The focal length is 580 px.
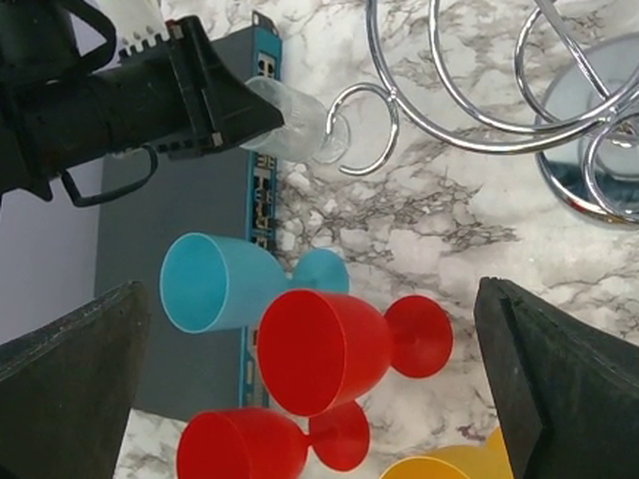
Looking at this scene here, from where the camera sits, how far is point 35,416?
9.6 cm

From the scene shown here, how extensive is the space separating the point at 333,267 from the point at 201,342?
177mm

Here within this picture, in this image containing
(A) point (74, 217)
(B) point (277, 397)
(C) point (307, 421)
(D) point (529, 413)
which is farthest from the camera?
(A) point (74, 217)

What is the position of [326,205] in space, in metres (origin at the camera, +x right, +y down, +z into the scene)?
(0.007, -0.036, 0.606)

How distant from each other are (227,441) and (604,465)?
422 mm

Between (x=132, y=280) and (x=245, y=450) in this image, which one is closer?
(x=245, y=450)

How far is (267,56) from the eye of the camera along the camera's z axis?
25.42 inches

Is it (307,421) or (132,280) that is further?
(132,280)

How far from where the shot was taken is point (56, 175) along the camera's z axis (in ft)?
1.194

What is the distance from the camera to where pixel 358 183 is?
58.2 centimetres

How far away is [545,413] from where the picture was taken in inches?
4.13

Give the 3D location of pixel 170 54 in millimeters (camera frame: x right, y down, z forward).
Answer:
(-101, -126, 391)

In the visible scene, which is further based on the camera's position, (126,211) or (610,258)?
(126,211)

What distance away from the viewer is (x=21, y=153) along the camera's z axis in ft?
1.103

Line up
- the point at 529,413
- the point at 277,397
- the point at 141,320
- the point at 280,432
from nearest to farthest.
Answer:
the point at 529,413 → the point at 141,320 → the point at 277,397 → the point at 280,432

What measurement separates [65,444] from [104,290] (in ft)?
2.322

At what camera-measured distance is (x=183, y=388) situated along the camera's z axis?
0.657 m

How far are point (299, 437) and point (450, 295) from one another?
17.9 centimetres

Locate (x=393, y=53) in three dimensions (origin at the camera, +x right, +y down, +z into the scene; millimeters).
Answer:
(74, -187, 568)

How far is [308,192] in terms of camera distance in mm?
622

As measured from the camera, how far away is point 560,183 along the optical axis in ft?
1.458

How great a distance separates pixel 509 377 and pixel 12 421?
9.7 centimetres

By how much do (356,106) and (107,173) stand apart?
15.32 inches
